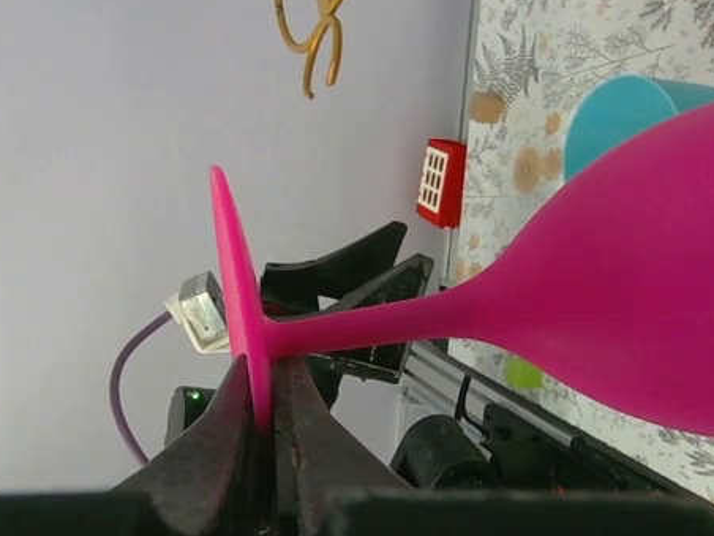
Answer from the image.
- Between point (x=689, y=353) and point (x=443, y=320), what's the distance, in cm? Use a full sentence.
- Point (x=689, y=353) and point (x=443, y=320) are 4.5 cm apart.
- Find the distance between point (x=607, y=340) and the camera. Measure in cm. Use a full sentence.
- From the lens, point (x=607, y=340) is about 13.7 cm away.
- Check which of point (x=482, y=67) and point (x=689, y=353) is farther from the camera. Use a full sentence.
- For point (x=482, y=67) versus point (x=689, y=353), the deeper object is point (x=482, y=67).
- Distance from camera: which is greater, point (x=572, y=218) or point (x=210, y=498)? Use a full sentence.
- Of point (x=572, y=218) and point (x=210, y=498), the more remote from the camera is point (x=572, y=218).
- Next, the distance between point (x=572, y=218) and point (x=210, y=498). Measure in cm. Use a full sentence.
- Taking depth into account, point (x=572, y=218) and point (x=210, y=498) are 9.7 cm apart.
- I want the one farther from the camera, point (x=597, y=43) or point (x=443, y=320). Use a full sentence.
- Of point (x=597, y=43) and point (x=443, y=320), the camera is farther from point (x=597, y=43).
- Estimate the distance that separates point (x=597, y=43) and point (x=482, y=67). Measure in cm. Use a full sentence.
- In the real scene, point (x=597, y=43) and point (x=482, y=67) are separated by 18.3 cm, point to point.
